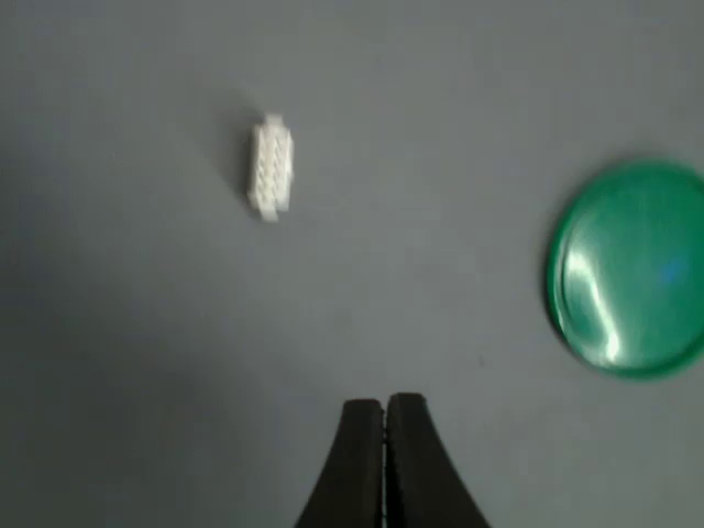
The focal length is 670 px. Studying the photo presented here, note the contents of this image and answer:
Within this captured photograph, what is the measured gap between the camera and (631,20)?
0.261m

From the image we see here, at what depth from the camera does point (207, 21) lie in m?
0.229

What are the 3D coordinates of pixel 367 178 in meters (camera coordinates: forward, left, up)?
(0.250, -0.006, 0.032)

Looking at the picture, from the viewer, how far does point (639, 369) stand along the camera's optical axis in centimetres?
28.4

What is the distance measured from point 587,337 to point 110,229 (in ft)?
0.624

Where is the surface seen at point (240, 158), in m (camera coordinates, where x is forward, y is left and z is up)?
(0.240, 0.040, 0.038)

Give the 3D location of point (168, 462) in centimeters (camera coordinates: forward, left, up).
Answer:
(25.2, 6.9, -7.5)

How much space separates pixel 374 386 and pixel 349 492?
135 millimetres

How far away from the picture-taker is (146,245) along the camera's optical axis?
238 mm

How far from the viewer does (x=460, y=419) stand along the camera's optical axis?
0.901 ft

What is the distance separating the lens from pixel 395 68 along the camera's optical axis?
24.6 cm

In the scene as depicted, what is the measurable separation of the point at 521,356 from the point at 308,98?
0.441 ft

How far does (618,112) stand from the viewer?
0.872ft

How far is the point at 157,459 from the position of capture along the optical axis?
0.251m

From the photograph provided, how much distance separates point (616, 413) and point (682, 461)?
4.3cm

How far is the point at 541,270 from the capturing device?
270 millimetres

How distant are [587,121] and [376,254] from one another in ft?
0.323

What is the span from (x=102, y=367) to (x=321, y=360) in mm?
79
